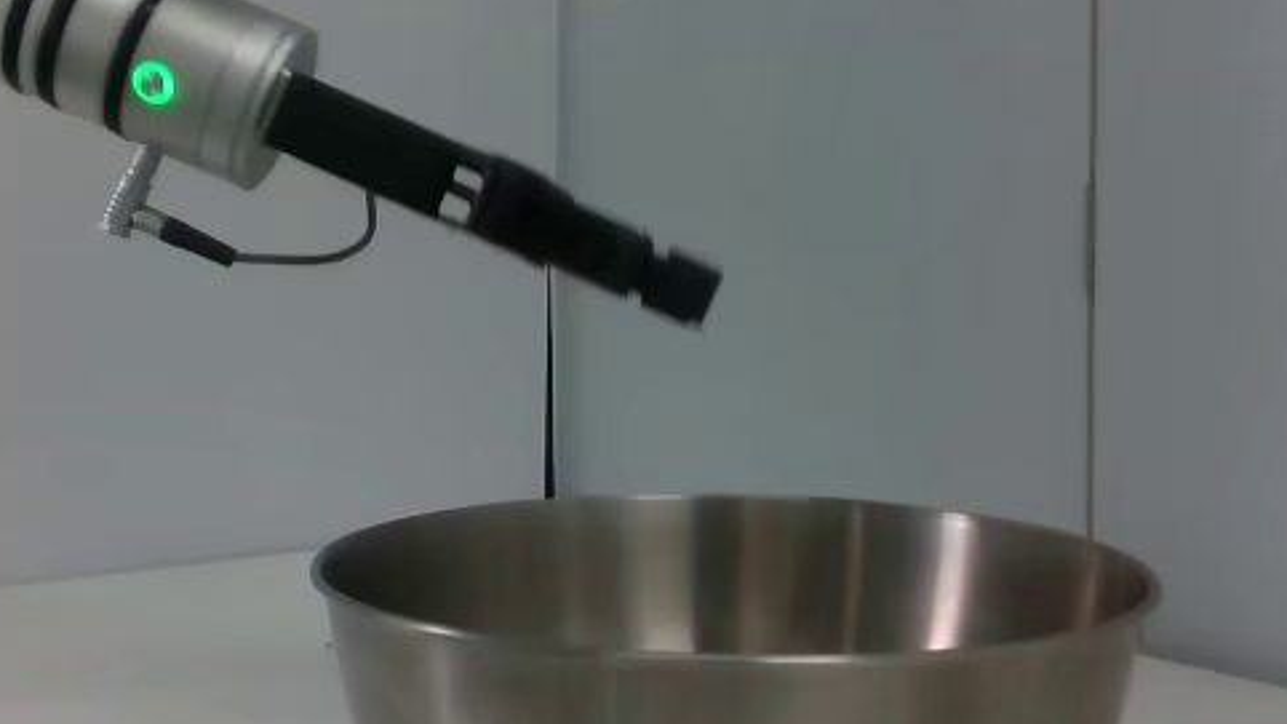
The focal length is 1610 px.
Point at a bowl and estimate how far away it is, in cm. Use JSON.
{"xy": [719, 711], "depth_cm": 36.0}
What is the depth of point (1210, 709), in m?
0.65
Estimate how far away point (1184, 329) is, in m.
0.71
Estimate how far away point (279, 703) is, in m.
0.64
